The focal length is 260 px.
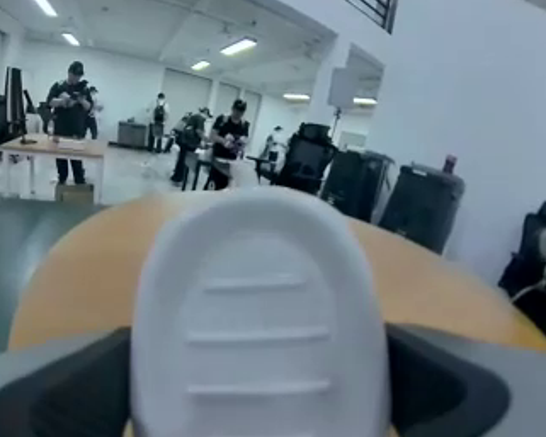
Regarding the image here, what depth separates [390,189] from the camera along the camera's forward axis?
2.661 meters

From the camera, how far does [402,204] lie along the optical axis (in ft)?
7.250

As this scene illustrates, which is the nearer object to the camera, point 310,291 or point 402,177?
point 310,291

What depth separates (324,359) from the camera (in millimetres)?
93

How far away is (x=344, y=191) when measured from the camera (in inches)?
100.12

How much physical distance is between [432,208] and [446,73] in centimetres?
141.7

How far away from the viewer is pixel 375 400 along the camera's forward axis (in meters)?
0.087

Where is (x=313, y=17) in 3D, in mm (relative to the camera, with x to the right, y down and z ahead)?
(455, -2017, 2182)

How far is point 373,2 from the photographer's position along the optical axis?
255.2 centimetres

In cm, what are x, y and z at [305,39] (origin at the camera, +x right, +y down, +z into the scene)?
(47.4, -236.7, 298.9)

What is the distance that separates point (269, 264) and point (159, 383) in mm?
63

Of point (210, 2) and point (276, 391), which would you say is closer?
point (276, 391)

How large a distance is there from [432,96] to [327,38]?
1315mm

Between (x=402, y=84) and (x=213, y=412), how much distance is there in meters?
3.360

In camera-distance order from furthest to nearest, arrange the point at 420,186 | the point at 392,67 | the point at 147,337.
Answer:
the point at 392,67 → the point at 420,186 → the point at 147,337

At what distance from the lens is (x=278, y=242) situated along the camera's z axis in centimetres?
9.9

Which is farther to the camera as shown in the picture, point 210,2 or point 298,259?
point 210,2

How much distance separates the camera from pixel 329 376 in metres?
0.091

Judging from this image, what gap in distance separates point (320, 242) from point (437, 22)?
11.038 ft

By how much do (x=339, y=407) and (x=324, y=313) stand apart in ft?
0.123

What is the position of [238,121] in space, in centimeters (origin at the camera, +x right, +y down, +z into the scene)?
(-33.4, -98.6, 247.7)

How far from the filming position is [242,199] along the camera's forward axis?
0.098 metres

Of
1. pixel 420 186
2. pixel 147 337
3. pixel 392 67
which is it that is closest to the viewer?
pixel 147 337
